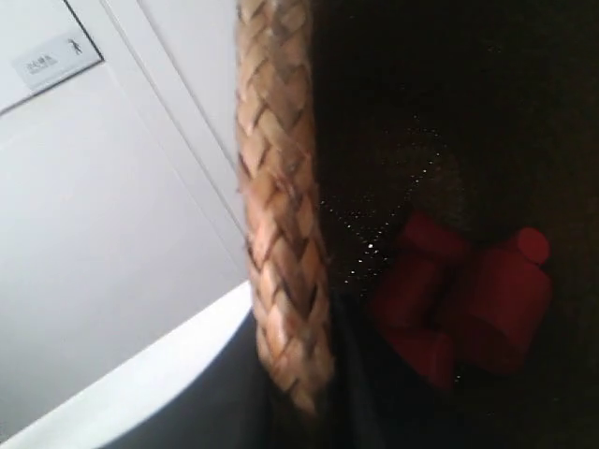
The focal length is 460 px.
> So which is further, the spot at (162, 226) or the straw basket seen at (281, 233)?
The spot at (162, 226).
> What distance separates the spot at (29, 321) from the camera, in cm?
About 102.2 cm.
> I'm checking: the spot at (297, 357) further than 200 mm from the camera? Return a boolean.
False
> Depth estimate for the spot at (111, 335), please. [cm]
About 111.5 cm.
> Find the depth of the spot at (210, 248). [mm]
About 1137 mm.
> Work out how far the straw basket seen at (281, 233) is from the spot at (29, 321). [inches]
About 45.0 in.
